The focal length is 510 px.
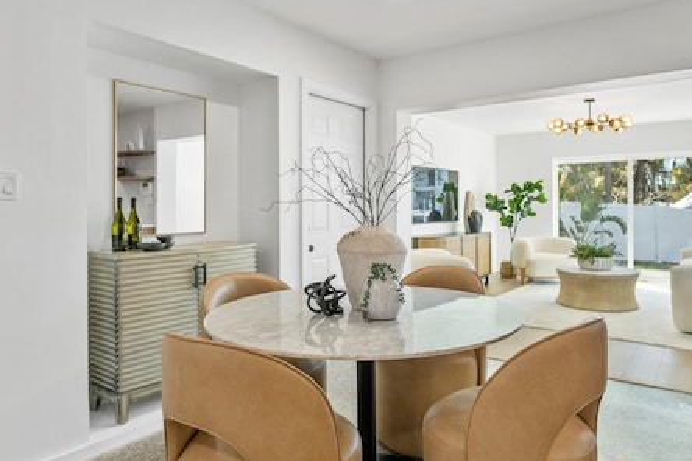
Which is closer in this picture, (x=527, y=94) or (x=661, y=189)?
(x=527, y=94)

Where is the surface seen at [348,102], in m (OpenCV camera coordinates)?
(0.03, -1.05, 4.07)

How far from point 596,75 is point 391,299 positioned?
246cm

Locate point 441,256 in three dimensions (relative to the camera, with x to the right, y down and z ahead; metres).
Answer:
(1.14, 0.30, 5.94)

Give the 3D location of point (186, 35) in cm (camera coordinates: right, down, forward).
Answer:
(-88, -108, 282)

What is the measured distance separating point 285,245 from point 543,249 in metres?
5.21

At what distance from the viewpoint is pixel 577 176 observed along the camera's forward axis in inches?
320

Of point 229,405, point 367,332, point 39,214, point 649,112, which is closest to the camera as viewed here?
point 229,405

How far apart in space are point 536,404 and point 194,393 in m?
0.84

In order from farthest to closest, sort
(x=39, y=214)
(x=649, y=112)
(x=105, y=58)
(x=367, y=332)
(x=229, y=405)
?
1. (x=649, y=112)
2. (x=105, y=58)
3. (x=39, y=214)
4. (x=367, y=332)
5. (x=229, y=405)

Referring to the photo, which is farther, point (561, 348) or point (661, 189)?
point (661, 189)

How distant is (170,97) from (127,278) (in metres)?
1.22

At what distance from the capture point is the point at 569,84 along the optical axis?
3.34 meters

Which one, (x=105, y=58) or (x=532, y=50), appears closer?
(x=105, y=58)

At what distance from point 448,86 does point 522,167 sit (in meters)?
5.22

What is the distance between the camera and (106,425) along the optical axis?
2.70 metres

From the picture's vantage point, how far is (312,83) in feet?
11.9

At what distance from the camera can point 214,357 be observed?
1207mm

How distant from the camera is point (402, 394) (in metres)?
2.31

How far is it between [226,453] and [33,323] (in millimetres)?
1406

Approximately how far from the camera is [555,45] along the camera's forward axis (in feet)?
11.0

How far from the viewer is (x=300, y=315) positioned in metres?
1.87

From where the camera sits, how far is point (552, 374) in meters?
1.27
